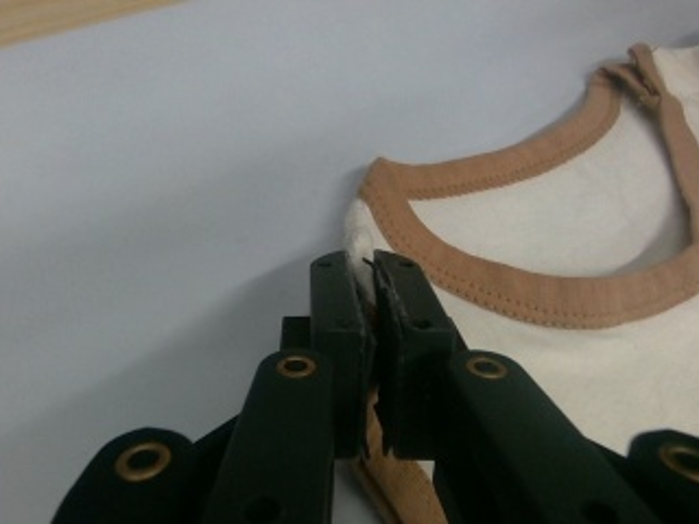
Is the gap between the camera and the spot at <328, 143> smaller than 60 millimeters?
nope

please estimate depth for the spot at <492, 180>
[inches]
5.4 inches

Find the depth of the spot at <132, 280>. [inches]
4.4 inches

